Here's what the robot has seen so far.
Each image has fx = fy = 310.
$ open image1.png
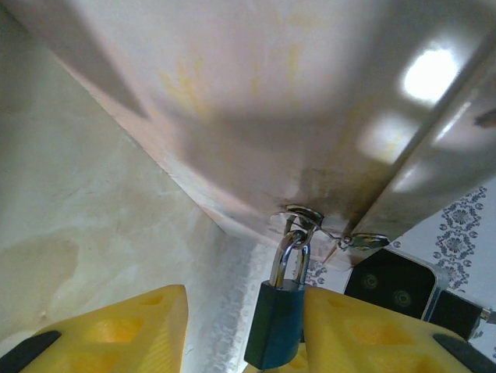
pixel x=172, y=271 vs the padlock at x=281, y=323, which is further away pixel x=172, y=271
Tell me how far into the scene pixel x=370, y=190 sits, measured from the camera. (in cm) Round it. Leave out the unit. 7
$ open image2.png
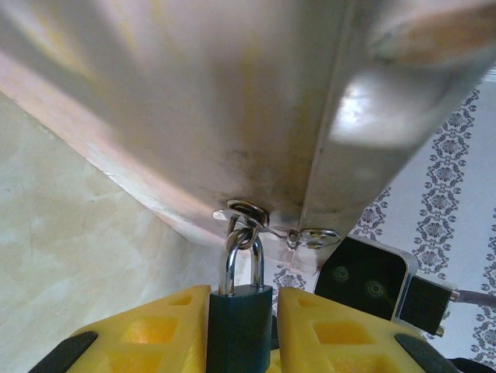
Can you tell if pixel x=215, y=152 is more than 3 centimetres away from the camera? yes
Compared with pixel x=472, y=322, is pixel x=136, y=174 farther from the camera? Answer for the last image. no
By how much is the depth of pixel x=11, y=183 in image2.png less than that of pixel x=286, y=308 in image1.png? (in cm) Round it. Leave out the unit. 2
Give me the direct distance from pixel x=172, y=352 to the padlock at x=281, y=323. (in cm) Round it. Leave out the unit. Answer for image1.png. 4
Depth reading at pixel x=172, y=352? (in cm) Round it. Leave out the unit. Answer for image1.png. 8
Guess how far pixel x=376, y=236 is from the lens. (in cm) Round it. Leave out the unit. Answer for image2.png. 66
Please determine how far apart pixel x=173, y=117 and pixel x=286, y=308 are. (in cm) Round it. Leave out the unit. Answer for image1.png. 7
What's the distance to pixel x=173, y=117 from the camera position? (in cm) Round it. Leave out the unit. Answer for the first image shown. 7
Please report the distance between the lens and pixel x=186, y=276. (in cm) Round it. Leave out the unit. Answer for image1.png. 17
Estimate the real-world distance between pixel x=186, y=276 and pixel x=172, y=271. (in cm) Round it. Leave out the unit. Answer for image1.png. 2
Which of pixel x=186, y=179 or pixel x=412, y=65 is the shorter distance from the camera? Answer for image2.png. pixel x=412, y=65
